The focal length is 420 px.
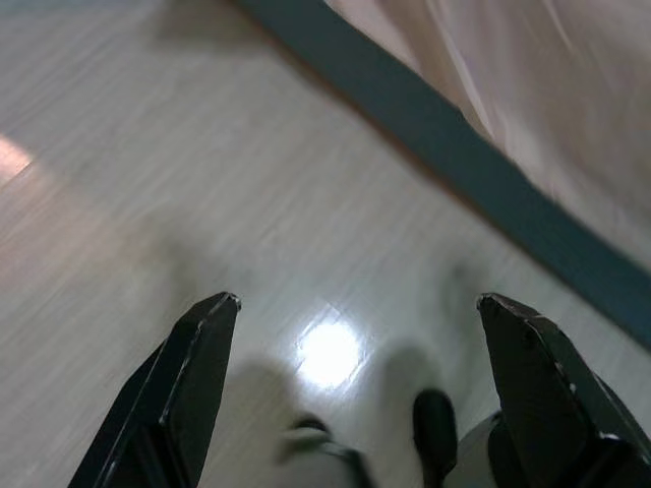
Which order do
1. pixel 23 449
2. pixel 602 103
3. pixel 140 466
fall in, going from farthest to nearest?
pixel 23 449, pixel 602 103, pixel 140 466

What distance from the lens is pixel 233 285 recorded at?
67.1 cm

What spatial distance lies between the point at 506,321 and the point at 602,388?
28mm

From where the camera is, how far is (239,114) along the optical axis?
0.752 m

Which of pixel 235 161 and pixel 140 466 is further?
pixel 235 161

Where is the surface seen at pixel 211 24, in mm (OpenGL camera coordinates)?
(-234, 435, -825)

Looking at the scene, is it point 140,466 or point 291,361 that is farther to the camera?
point 291,361

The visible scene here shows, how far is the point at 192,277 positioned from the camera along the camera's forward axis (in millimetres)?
669

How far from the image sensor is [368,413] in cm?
64.2

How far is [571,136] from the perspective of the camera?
0.452 meters

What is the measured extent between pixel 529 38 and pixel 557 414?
425mm

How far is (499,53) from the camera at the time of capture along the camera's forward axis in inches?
16.92

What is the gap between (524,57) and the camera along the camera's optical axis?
41.7cm

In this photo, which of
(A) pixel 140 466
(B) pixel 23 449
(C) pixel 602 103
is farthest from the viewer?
(B) pixel 23 449

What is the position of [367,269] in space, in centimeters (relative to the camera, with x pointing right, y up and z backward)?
(6.5, -4.5, -69.4)

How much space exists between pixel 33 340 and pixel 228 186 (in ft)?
1.257

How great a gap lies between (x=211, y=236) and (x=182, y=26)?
45.0 cm

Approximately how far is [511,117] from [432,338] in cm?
36.3

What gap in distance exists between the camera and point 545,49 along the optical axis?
0.397m

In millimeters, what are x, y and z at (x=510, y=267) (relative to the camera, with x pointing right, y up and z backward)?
(311, -42, -711)

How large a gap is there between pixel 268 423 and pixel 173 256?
30.0 cm

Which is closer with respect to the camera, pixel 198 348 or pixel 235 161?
pixel 198 348

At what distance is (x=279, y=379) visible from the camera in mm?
641
